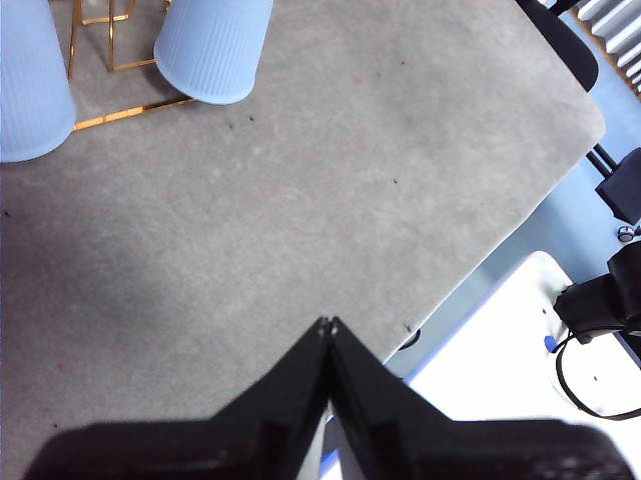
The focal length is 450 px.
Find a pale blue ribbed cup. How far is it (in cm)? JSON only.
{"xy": [207, 47], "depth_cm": 33.0}
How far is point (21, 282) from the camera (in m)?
0.301
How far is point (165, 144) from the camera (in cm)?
38.7
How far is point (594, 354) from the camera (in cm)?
51.6
